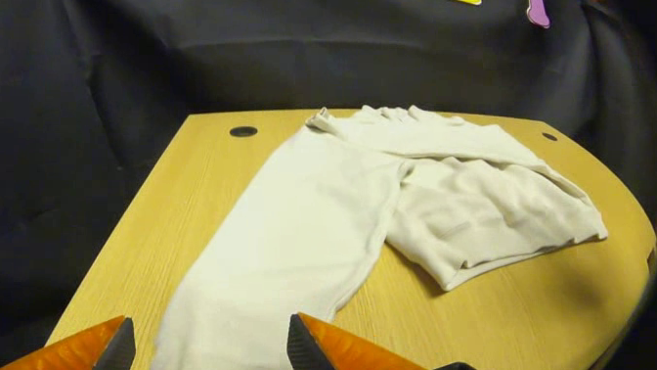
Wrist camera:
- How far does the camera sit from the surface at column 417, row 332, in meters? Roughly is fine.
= 0.22
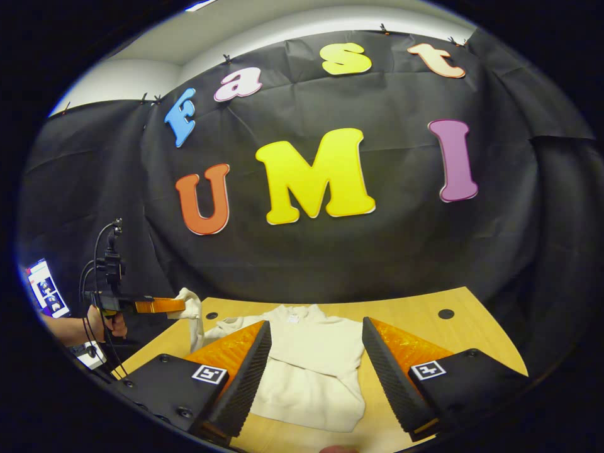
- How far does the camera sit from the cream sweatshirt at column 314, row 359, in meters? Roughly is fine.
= 0.39
